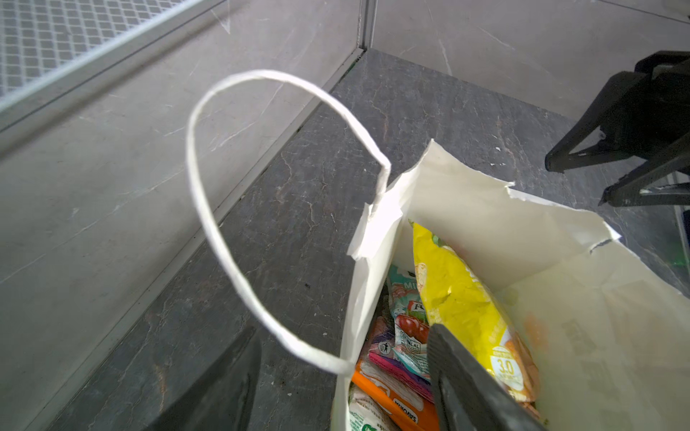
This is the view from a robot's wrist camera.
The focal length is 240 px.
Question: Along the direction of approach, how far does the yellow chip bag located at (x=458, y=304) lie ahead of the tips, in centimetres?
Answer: ~8.6 cm

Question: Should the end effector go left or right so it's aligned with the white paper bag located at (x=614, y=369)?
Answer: right

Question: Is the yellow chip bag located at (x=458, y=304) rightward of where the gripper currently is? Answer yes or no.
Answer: yes

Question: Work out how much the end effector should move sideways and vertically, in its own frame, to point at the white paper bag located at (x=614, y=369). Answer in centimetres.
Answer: right: 20.6 cm, down: 10.0 cm

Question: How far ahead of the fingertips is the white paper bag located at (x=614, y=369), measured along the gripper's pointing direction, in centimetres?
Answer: ~4.8 cm

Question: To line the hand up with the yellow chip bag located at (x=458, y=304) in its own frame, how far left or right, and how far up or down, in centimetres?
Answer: right: 9.9 cm, down: 7.5 cm

